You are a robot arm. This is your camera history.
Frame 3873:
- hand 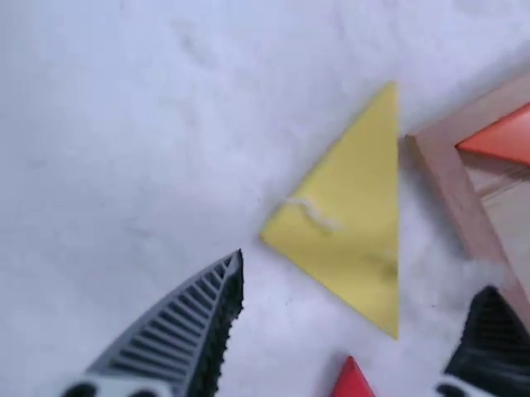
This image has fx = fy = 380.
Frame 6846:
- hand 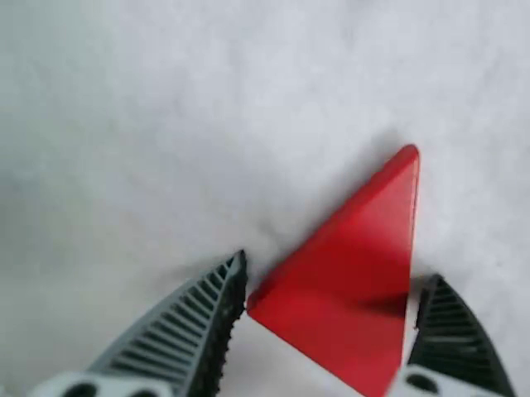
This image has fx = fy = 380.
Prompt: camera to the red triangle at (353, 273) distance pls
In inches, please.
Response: 4.4

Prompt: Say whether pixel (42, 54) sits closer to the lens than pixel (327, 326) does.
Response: yes

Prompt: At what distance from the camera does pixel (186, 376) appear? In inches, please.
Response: 3.2

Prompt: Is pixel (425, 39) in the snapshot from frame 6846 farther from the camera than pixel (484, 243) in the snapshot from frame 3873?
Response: no

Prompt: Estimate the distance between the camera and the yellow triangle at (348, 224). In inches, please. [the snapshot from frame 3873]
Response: 5.0

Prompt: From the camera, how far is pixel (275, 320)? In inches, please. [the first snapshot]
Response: 5.9

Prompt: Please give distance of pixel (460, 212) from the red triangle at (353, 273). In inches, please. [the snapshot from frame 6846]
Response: 1.4

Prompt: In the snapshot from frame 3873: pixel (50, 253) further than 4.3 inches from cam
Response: yes

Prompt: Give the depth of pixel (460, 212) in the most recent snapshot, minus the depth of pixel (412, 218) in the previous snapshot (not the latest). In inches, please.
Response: -0.9

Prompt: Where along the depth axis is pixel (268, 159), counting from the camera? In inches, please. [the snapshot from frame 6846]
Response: 4.0

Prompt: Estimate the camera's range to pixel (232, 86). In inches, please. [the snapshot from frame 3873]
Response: 4.7

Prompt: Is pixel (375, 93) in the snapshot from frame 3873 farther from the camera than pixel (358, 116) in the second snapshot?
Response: yes

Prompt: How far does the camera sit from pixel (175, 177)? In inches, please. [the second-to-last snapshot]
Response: 5.2

